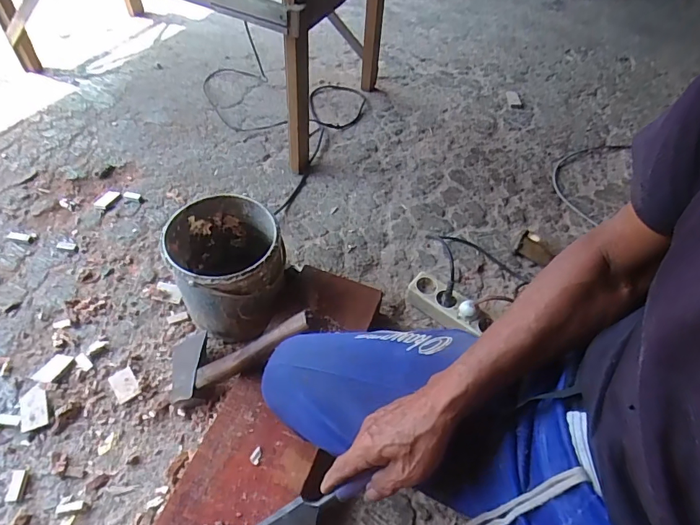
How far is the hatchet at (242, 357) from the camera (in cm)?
69.1
